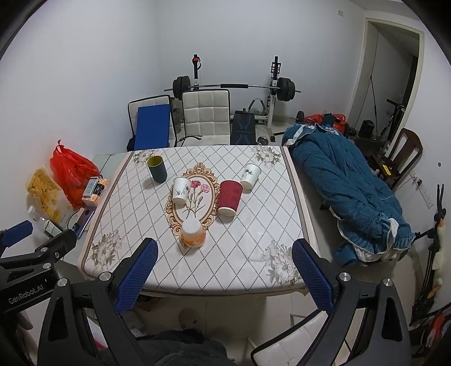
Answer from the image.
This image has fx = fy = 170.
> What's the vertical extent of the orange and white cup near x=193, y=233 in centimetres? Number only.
9.3
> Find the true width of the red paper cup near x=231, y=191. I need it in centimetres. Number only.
7.3
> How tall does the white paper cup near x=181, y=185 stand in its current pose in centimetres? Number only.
6.6
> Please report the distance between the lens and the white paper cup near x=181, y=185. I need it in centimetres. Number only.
64.7
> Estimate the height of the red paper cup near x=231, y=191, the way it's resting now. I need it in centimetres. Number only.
8.0
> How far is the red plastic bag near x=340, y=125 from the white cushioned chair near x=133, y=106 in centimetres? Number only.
264.8
